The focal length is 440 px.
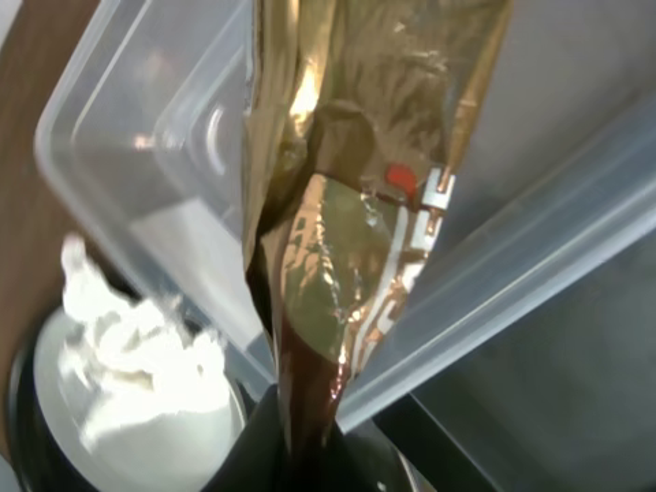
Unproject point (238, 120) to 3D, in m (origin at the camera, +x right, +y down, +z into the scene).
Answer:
(-0.054, -0.075, 0.261)

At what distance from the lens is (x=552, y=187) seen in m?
0.232

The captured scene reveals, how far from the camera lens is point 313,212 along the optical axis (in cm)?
7.3

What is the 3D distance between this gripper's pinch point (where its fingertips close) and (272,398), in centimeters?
1.2

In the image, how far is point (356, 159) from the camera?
0.074 meters

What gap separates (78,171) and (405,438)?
24.5 centimetres

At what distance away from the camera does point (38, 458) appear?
387 mm

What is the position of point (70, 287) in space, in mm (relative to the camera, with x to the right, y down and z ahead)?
(-180, 29, 294)

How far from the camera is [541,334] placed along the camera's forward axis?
0.251 m

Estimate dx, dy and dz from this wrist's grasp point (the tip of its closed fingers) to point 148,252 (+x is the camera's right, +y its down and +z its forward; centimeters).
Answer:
(-7.3, -3.2, 10.0)

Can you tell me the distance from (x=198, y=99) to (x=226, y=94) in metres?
0.018

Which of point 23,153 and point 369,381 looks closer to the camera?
point 369,381

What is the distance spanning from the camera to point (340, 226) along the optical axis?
7.3cm

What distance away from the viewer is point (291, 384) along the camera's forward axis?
7.3 cm

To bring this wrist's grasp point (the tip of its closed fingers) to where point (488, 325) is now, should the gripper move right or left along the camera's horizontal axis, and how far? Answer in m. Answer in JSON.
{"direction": "right", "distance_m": 0.063}

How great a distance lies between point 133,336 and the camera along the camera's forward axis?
0.287 m

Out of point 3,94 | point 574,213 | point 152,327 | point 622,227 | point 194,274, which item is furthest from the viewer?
point 3,94

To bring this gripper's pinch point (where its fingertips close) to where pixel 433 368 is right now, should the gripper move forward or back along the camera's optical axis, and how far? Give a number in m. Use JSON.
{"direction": "forward", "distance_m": 0.071}

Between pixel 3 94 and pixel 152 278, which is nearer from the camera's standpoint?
pixel 152 278

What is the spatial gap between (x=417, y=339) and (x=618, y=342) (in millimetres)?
131

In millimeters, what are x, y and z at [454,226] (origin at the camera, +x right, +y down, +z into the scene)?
(68, -11, 248)

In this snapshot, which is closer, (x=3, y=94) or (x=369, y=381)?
(x=369, y=381)

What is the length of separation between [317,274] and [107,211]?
15.7 cm

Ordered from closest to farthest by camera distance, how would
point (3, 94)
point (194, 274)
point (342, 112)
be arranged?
point (342, 112), point (194, 274), point (3, 94)

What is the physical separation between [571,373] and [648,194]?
0.448 feet

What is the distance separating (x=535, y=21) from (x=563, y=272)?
0.434 feet

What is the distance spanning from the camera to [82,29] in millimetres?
282
